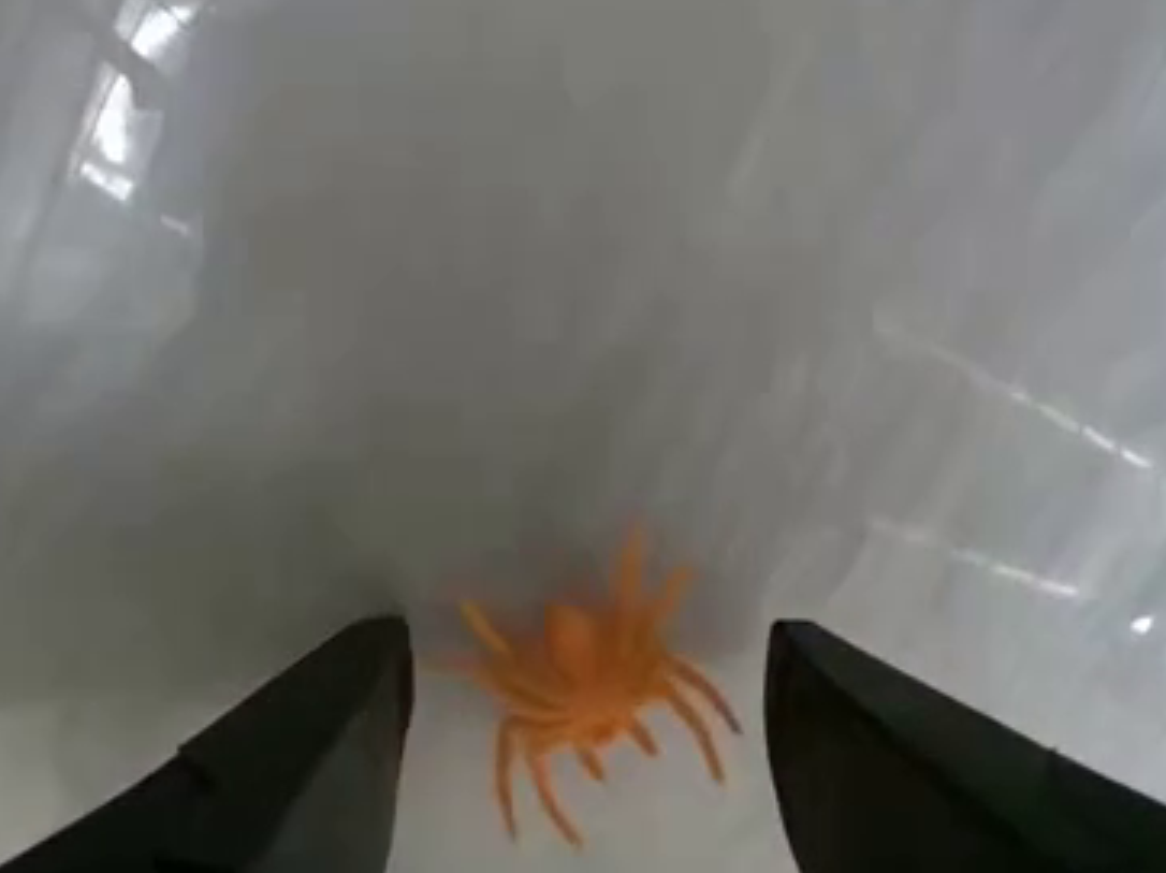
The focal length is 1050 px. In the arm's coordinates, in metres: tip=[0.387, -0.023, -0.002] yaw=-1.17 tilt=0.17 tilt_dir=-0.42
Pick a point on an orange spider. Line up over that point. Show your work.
Orange spider: pixel (571, 684)
Where the gripper would land: (608, 681)
Error right in the picture ≈ -0.004 m
Error up in the picture ≈ 0.000 m
Picture right, in the arm's axes = (cos(yaw), sin(yaw)) = (cos(-1.17), sin(-1.17)) = (0.390, -0.921)
Picture up, in the arm's axes = (-sin(yaw), cos(yaw)) = (0.921, 0.390)
Move = error right · picture right + error up · picture up = -0.004 · (0.390, -0.921) + 0.000 · (0.921, 0.390) = (-0.002, 0.004) m
Target = tip + move = (0.387, -0.023) + (-0.002, 0.004) = (0.385, -0.019) m
Distance to move = √((-0.002)² + 0.004²) = 0.004 m
Lined up before the move (within 0.02 m)? 0.004 < 0.02, so yes
